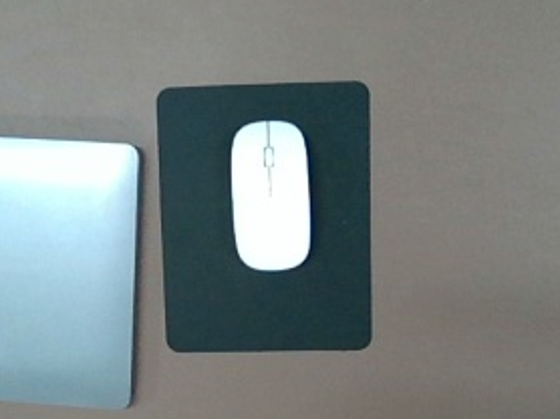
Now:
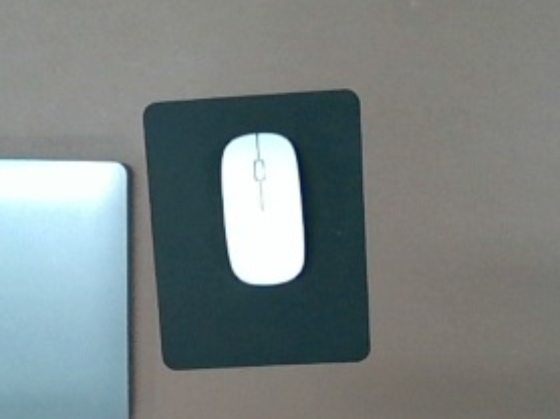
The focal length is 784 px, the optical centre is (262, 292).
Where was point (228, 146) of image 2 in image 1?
[239, 132]
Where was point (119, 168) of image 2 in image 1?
[131, 150]
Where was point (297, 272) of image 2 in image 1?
[302, 259]
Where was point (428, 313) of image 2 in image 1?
[429, 304]
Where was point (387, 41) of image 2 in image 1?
[399, 35]
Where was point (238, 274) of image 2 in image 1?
[244, 259]
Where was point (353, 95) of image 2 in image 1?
[363, 87]
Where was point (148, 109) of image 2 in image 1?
[161, 94]
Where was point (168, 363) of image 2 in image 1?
[171, 345]
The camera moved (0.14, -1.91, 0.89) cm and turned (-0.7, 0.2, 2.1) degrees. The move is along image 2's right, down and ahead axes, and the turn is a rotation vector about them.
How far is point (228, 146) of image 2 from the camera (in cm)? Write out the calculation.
Match in image 1: (239, 132)
Lens distortion: small
Corrected for the turn = (239, 132) rotated by (0.7, -0.2, -2.1) degrees = (230, 123)
Disparity in y = 123 - 146 = -23 px
Pixels from centre = 123 - 292 = -169 px
Depth = (focal length · move down - pixels from centre · move ahead) / disparity = (784 · (-1.91) - (-169) · 0.89) / (-23) = (-1497.44 - (-150.41)) / (-23) = -1347.03 / (-23) = 58.6 cm
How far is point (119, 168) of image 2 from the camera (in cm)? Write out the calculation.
Match in image 1: (131, 150)
Lens distortion: small
Corrected for the turn = (131, 150) rotated by (0.7, -0.2, -2.1) degrees = (123, 145)
Disparity in y = 145 - 168 = -23 px
Pixels from centre = 145 - 292 = -147 px
Depth = (focal length · move down - pixels from centre · move ahead) / disparity = (784 · (-1.91) - (-147) · 0.89) / (-23) = (-1497.44 - (-130.83)) / (-23) = -1366.61 / (-23) = 59.4 cm
